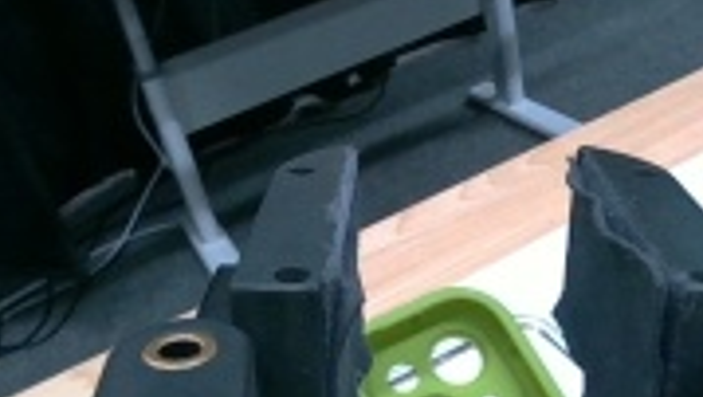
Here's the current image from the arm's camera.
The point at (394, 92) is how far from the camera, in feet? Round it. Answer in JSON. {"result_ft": 7}
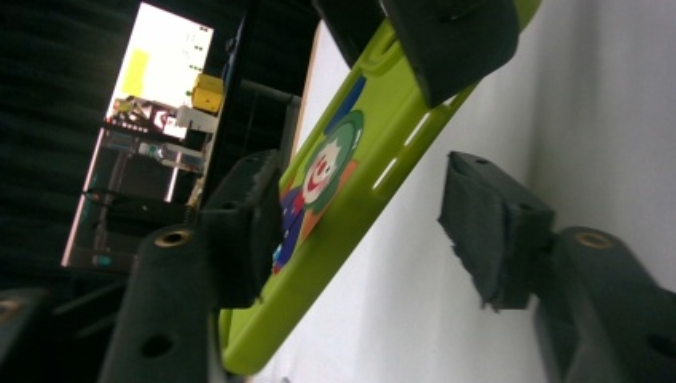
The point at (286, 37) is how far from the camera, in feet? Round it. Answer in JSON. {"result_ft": 8}
